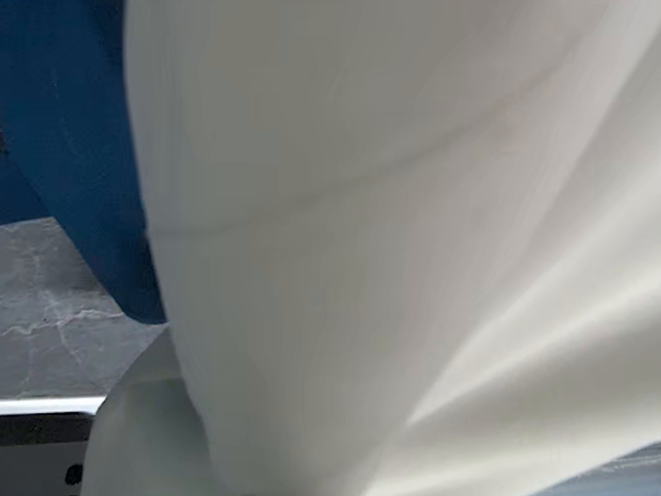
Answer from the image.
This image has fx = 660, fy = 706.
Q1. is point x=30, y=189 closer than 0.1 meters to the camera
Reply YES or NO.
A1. NO

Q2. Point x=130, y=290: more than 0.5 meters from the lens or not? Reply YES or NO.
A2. NO

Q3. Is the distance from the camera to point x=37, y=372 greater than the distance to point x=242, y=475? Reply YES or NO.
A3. YES

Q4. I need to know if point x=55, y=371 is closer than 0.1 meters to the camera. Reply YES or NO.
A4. NO

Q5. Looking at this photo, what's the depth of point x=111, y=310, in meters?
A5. 0.221

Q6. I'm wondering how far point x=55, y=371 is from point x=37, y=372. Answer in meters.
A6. 0.006

